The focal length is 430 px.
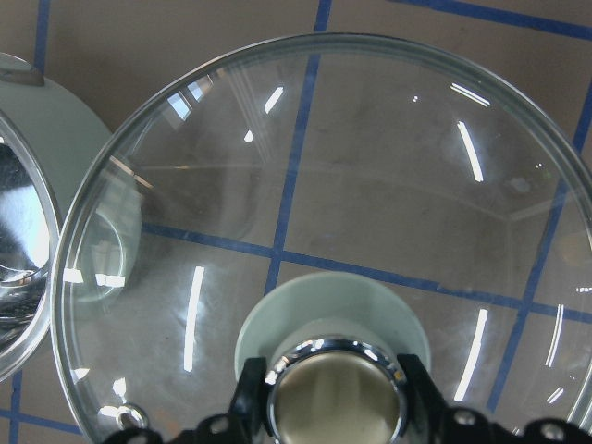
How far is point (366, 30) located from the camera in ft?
1.182

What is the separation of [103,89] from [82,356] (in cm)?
26.8

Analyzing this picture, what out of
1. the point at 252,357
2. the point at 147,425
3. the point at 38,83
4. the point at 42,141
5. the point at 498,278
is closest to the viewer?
the point at 252,357

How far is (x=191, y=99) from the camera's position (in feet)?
0.615

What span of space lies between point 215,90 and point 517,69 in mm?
286

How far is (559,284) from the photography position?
37.5 centimetres

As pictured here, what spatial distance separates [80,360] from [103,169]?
89 mm

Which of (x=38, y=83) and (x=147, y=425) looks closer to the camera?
(x=147, y=425)

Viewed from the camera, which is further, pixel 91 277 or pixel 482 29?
pixel 482 29

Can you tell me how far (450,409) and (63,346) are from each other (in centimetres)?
16.7

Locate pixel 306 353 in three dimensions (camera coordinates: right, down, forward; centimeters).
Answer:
(0.2, 4.2, 13.2)

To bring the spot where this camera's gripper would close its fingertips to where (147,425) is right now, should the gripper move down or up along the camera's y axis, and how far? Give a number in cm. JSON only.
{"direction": "down", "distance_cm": 3.1}

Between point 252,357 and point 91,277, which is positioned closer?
point 252,357

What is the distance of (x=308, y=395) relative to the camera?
0.423 feet

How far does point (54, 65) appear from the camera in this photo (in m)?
0.381

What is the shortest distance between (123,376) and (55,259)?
0.071 metres

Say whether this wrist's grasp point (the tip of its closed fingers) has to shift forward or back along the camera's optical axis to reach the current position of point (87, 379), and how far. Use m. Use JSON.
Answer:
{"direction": "forward", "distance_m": 0.039}

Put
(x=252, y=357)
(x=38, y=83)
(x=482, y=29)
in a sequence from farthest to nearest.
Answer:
(x=482, y=29), (x=38, y=83), (x=252, y=357)

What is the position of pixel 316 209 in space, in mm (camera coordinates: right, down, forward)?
(13, -8, 375)

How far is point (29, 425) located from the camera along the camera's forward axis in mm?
456

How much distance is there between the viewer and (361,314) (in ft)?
0.496

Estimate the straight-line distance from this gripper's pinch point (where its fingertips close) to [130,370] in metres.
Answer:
0.117

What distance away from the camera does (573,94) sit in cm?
35.9

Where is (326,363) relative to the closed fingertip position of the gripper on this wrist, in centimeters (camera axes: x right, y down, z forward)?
(-0.3, -1.6, -3.0)

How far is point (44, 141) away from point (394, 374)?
26.2cm

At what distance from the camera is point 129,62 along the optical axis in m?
0.377

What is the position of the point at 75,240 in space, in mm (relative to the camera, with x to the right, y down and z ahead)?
(-102, 9, 192)
